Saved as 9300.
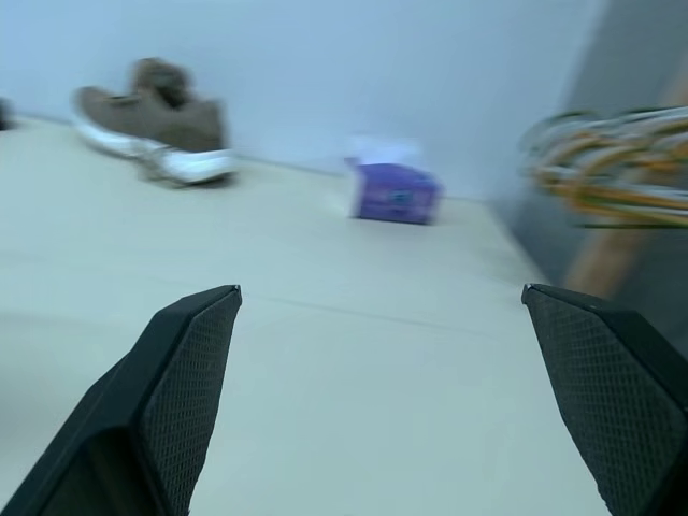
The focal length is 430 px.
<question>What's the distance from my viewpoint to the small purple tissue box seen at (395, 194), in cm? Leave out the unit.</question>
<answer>59.0</answer>
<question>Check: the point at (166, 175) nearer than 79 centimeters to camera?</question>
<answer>Yes</answer>
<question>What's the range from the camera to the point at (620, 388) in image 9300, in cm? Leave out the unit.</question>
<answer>6.8</answer>
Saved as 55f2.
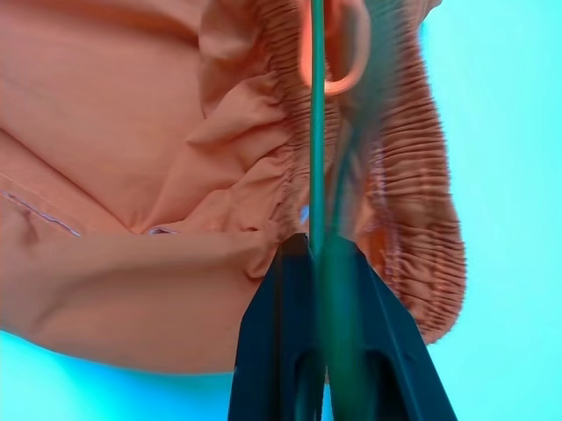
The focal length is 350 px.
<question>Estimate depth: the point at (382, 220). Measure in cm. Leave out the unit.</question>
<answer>14.0</answer>
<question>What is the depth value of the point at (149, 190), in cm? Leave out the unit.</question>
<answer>16.8</answer>
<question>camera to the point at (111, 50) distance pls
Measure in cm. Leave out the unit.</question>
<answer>18.0</answer>
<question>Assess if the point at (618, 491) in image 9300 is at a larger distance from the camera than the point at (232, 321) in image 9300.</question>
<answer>No</answer>
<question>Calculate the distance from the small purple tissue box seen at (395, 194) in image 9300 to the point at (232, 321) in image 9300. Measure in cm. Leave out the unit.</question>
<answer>50.8</answer>
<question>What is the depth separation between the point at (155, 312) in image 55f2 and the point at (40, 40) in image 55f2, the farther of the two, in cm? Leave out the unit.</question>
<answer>3.7</answer>
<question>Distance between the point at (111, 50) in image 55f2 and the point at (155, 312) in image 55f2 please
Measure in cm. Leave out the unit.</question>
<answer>14.2</answer>
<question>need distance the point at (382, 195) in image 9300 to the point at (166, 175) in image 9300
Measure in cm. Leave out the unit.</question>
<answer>29.2</answer>
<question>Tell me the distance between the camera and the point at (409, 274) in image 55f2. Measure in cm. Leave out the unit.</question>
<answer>13.2</answer>
